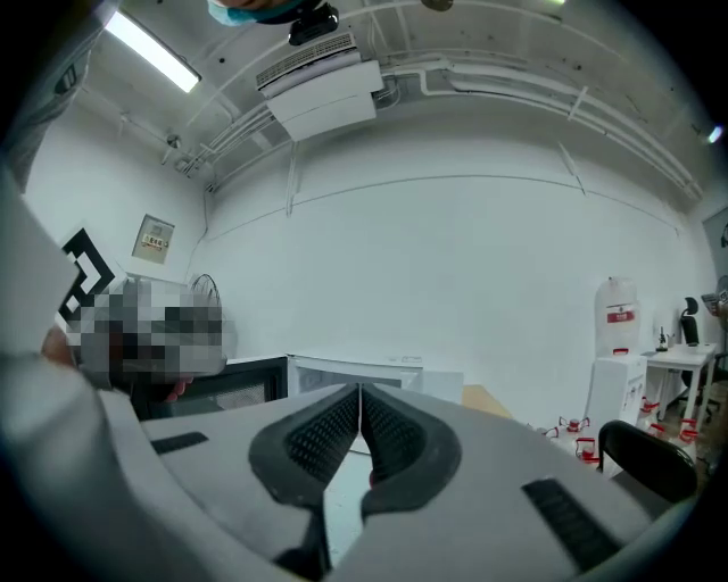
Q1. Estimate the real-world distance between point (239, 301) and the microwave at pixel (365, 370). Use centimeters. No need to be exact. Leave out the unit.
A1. 156

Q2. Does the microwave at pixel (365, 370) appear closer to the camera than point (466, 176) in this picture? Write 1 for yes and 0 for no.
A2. 1

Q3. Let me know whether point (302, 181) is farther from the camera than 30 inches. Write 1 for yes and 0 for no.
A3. 1

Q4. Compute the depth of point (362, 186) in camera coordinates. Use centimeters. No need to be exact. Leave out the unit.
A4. 119

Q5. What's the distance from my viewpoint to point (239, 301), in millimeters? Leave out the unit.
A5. 1393

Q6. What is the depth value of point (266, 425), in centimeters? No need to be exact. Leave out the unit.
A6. 6

